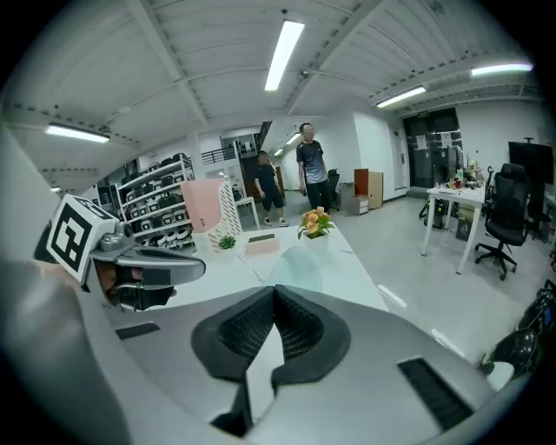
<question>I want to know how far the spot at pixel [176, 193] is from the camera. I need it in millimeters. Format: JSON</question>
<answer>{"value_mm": 2583}</answer>
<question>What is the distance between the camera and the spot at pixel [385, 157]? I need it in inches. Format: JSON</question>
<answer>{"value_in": 106.6}</answer>
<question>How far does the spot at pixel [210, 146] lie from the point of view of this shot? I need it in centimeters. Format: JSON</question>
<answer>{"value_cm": 377.3}</answer>
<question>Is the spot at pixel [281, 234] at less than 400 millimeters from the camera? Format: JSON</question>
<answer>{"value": false}</answer>
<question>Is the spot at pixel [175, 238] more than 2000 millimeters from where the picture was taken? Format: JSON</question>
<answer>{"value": true}</answer>
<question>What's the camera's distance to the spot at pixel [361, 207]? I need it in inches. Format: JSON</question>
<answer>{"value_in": 101.1}</answer>
